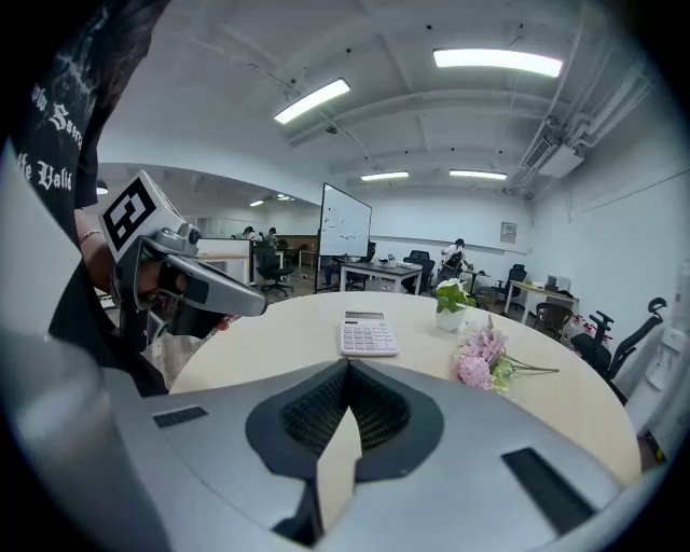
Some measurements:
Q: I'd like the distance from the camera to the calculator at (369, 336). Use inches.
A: 13.7 inches
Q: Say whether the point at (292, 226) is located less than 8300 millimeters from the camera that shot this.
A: Yep
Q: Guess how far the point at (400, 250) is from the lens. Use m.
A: 4.924 meters
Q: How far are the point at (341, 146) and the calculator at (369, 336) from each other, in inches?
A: 181.9 inches
